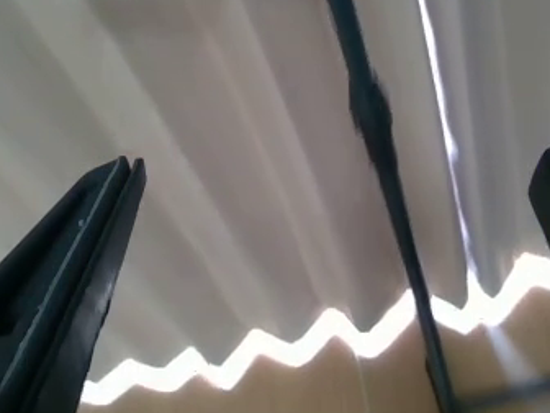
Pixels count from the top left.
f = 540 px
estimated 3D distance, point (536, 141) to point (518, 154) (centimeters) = 3.4
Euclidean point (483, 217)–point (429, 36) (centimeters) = 38.8
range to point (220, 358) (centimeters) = 125.3
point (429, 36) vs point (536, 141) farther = point (536, 141)
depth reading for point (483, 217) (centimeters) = 92.9
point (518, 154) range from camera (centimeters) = 85.4
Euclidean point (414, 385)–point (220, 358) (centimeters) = 44.9
